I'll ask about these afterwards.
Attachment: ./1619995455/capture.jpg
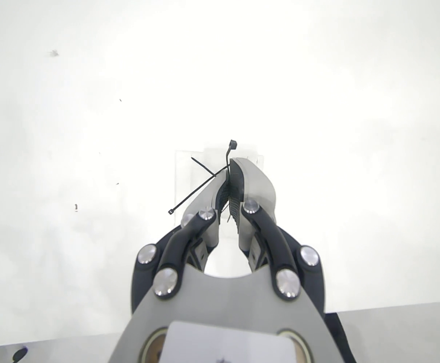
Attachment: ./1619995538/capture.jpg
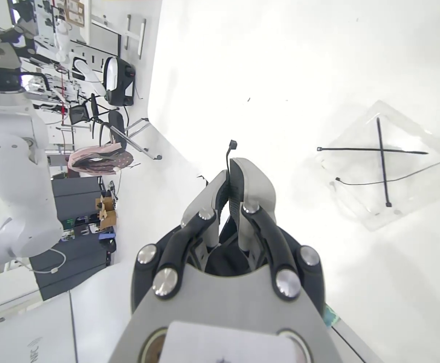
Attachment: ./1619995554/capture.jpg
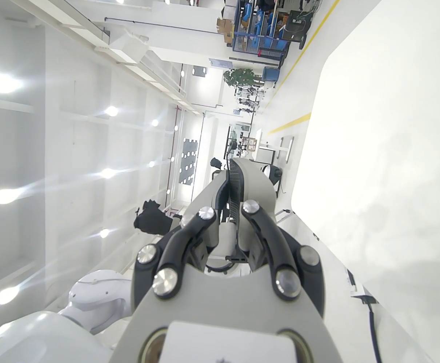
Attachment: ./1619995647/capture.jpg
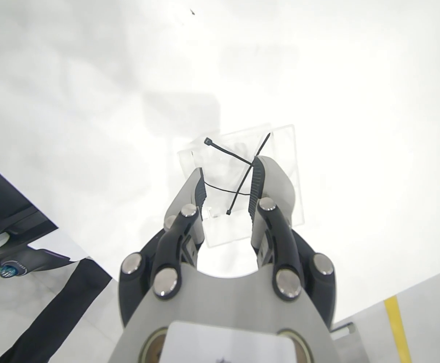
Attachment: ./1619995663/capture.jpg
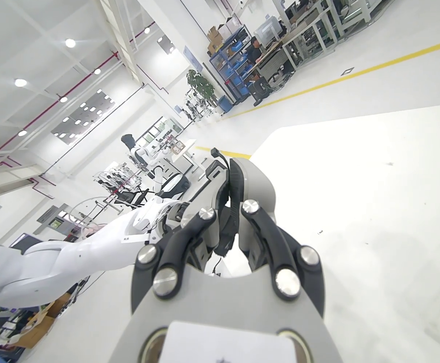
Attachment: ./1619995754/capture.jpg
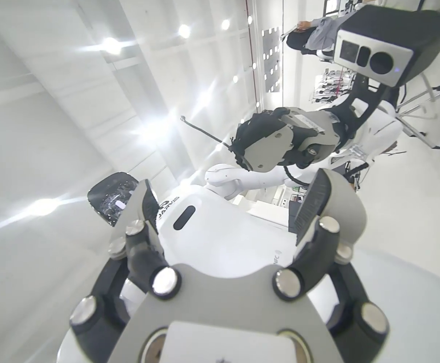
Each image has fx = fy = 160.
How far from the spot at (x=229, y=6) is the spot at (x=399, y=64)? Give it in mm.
6430 mm

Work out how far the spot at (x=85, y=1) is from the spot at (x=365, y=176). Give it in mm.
4388 mm

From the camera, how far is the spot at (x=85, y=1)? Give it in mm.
2014 mm

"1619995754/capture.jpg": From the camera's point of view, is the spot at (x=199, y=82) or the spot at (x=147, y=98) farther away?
the spot at (x=199, y=82)

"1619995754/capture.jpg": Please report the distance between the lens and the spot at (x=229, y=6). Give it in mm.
4214 mm

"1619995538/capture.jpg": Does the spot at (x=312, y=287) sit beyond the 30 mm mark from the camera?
yep

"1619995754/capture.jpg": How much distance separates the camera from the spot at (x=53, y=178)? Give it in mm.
2193 mm

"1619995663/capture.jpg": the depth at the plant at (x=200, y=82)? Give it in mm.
4680 mm

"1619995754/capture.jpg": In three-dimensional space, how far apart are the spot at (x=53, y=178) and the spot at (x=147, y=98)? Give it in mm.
1935 mm

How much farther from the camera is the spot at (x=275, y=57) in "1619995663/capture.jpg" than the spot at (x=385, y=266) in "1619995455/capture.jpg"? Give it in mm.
3125 mm

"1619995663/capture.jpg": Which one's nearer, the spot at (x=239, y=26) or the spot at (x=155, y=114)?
the spot at (x=239, y=26)

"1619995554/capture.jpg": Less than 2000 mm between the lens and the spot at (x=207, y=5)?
nope

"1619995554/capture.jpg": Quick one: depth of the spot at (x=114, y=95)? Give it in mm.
4638 mm

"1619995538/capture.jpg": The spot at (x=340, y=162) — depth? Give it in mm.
200 mm

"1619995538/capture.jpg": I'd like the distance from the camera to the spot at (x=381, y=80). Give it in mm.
159 mm

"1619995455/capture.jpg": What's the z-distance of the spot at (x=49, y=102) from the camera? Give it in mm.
228 mm

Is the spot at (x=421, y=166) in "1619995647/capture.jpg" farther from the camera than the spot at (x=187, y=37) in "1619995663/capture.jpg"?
nope

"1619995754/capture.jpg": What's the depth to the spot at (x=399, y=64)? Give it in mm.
111 mm

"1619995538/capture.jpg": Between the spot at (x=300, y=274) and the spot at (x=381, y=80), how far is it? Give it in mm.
228 mm

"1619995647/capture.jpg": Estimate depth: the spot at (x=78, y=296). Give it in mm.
776 mm

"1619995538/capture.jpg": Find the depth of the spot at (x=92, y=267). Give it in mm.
4012 mm

